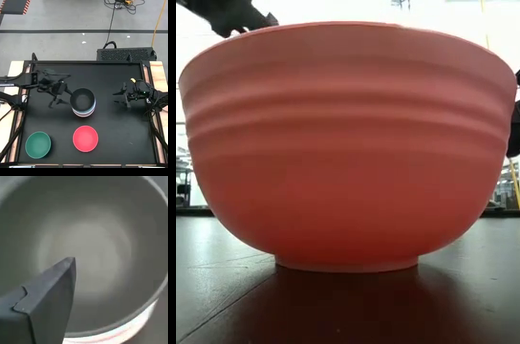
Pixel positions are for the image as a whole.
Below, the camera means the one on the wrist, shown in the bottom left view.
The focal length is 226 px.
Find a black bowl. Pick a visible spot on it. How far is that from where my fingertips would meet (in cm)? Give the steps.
Where the fingertips would meet: pixel (131, 268), depth ≈ 11.0 cm
Black bowl: pixel (81, 252), depth ≈ 21.4 cm
Forward = object depth - fingertip depth = 21.4 - 11.0 = 10.4 cm
Right of the fingertips ≈ -3.8 cm
Down from the fingertips ≈ 0.3 cm
Distance = √(forward² + right² + down²) = √(10.4² + (-3.8)² + 0.3²) = 11.1 cm
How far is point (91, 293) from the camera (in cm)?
19.7
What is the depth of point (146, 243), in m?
0.196
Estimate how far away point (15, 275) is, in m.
0.180
